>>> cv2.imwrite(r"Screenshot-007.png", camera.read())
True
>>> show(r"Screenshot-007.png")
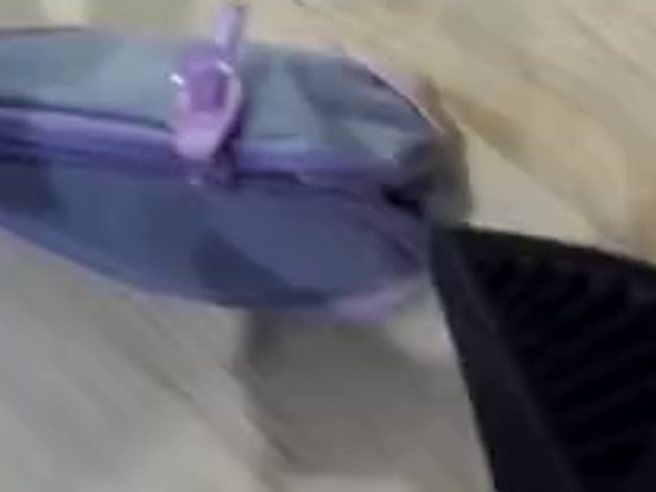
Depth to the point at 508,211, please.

Estimated at 388 mm.

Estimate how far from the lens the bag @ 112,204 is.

Close to 327 mm.

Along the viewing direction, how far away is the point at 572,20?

Depth: 384 mm.

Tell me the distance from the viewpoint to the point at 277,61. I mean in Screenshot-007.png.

About 321 mm from the camera.

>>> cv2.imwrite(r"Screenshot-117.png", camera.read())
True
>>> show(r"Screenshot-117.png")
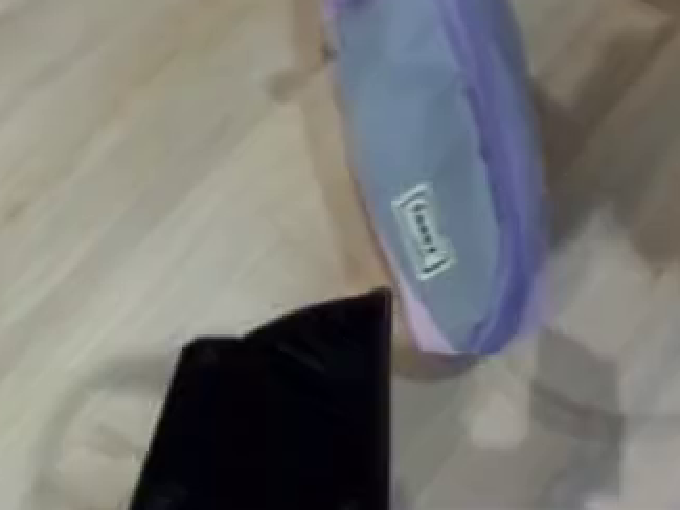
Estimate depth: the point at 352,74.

It's roughly 355 mm from the lens.

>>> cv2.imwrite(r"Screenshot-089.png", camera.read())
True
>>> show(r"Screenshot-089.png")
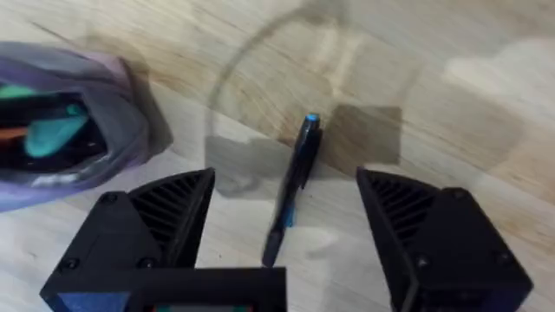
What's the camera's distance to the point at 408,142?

It's roughly 218 mm from the lens.

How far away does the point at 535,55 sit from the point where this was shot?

Close to 192 mm.

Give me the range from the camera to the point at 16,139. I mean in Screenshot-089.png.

That's 210 mm.

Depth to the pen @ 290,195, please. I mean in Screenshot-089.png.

Its depth is about 236 mm.

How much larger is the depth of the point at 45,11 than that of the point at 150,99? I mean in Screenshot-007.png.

Something like 108 mm.

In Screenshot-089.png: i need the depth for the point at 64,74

The camera is 173 mm from the point at 64,74.

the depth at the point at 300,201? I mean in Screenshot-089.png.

That's 244 mm.

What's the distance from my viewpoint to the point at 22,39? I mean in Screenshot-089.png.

233 mm.

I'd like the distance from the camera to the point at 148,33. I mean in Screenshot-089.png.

219 mm or so.

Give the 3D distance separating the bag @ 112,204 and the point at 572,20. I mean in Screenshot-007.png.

~162 mm

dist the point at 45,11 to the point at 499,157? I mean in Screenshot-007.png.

Best guess: 172 mm.

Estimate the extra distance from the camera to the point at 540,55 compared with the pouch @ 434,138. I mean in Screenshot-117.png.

Roughly 97 mm farther from the camera.

